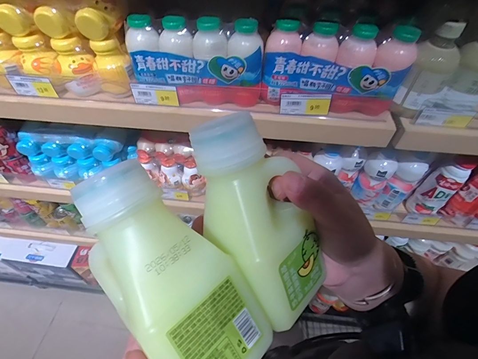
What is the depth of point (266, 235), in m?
0.148
